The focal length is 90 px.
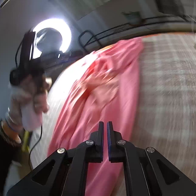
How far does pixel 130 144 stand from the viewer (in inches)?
2.79

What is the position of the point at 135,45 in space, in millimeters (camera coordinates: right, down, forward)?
(110, -162, 228)

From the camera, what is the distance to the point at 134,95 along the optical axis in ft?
0.511

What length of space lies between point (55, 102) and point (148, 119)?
40.4cm

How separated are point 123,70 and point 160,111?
130 millimetres

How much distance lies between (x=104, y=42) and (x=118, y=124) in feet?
4.468

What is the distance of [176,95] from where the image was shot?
11.5cm

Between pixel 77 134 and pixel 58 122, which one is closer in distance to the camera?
pixel 77 134

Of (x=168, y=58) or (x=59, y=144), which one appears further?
(x=59, y=144)

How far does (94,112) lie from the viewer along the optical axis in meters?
0.183

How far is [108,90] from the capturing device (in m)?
0.195

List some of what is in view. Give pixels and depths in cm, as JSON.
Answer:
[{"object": "pink garment", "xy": [107, 90], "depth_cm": 19.7}, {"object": "blanket", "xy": [175, 90], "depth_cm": 11.9}]

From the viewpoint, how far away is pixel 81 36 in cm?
87.1

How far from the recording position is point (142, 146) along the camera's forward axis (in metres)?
0.115

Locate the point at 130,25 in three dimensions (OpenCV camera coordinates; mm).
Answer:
(287, -702, 636)

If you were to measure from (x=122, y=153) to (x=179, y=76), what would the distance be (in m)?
0.175

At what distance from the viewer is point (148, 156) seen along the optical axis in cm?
5.3

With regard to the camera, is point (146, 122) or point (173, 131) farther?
point (146, 122)
